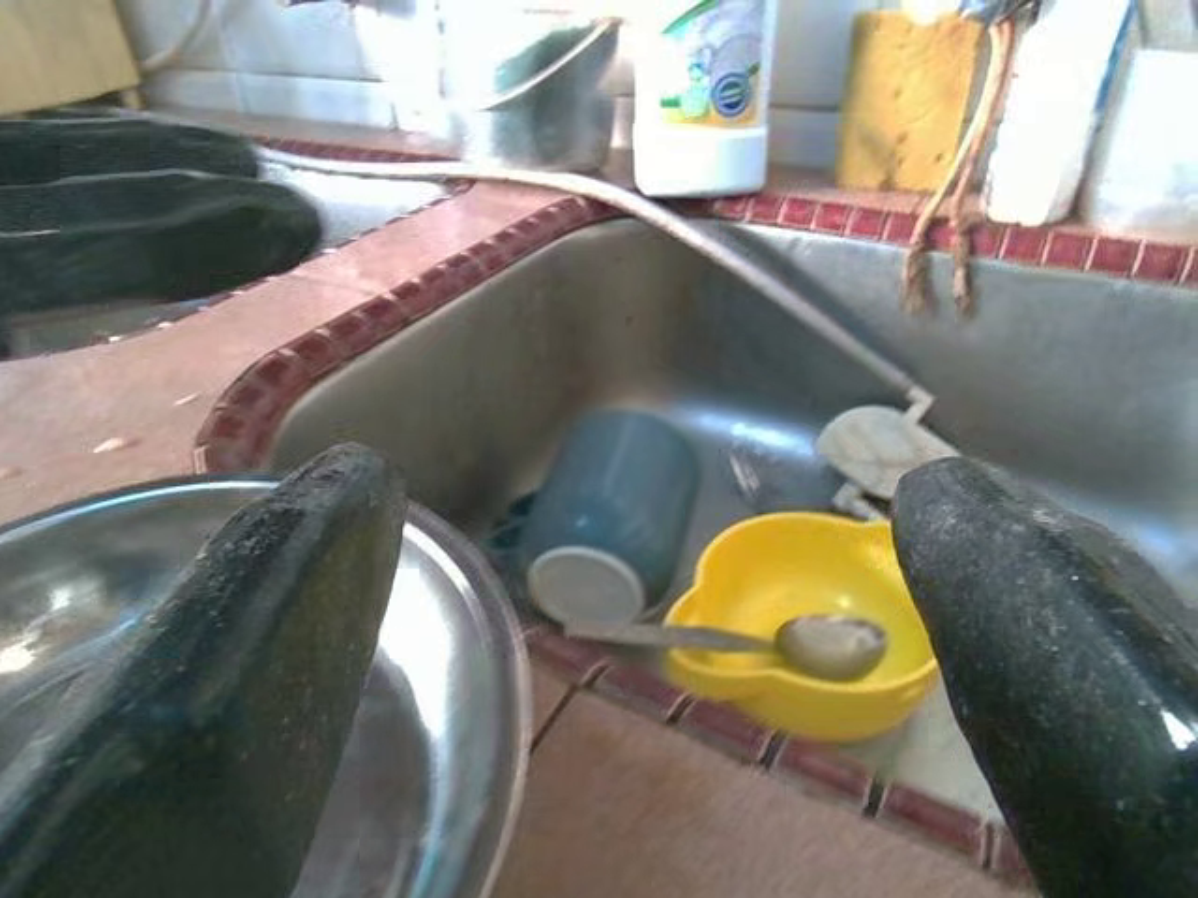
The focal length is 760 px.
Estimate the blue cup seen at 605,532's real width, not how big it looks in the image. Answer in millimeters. Around 77 millimeters
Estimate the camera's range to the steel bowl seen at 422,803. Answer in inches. Around 5.5 inches
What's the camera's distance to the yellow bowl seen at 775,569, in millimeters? Around 356 millimeters
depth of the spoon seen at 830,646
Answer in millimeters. Around 333 millimeters
